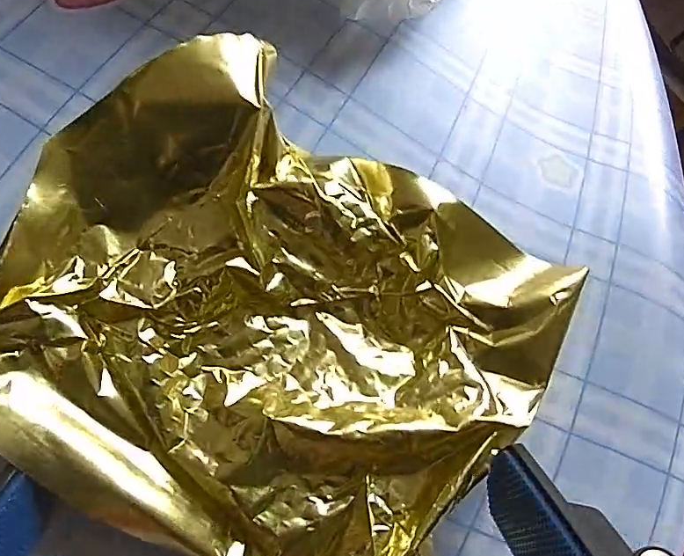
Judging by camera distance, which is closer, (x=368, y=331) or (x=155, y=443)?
(x=155, y=443)

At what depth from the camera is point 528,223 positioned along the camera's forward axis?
172 millimetres

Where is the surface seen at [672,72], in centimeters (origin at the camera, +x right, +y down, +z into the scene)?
(68.2, -41.1, 89.2)

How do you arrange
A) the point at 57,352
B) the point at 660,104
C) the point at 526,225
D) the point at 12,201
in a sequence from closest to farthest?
1. the point at 57,352
2. the point at 12,201
3. the point at 526,225
4. the point at 660,104

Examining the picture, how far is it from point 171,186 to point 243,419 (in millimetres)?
54

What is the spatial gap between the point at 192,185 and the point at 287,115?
0.054 metres

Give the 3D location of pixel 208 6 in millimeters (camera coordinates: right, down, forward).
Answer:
(-42, -92, 163)

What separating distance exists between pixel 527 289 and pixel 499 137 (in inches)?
3.02

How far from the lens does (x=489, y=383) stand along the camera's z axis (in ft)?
0.406

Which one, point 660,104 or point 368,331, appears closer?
point 368,331

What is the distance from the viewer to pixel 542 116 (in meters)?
0.196

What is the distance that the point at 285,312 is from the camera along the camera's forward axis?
0.119 meters

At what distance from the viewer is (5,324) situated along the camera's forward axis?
92 mm

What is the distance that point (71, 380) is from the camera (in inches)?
3.82

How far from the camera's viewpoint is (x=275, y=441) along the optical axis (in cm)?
10.8

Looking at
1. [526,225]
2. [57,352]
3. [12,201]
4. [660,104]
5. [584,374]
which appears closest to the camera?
[57,352]

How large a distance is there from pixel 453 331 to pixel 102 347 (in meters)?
0.079

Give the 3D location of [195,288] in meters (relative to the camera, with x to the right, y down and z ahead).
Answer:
(-0.031, 0.002, 0.113)

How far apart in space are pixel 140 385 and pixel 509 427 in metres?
0.083

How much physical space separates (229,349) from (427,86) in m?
0.123

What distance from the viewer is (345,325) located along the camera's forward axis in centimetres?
12.3

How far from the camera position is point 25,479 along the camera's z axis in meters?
0.089
